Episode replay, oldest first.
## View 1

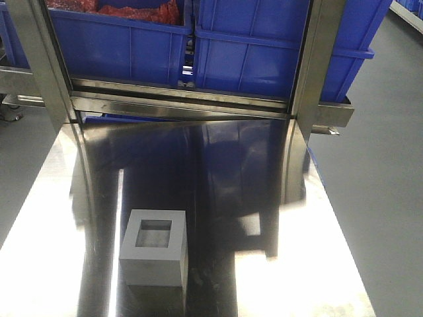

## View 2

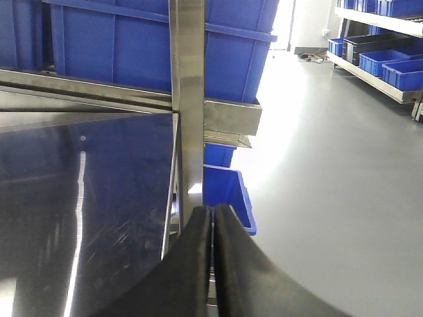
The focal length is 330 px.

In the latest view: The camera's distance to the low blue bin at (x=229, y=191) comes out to 128.7 centimeters.
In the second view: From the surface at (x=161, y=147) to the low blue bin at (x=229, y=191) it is 79.3 centimeters.
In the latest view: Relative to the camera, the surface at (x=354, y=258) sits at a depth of 138.2 centimeters.
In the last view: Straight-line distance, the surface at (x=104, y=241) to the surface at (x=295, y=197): 155.2 centimeters.
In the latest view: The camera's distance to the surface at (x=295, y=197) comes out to 176.9 centimeters.
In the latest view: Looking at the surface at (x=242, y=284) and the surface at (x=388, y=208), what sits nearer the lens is the surface at (x=242, y=284).
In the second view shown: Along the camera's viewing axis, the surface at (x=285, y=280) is 7.1 centimeters out.
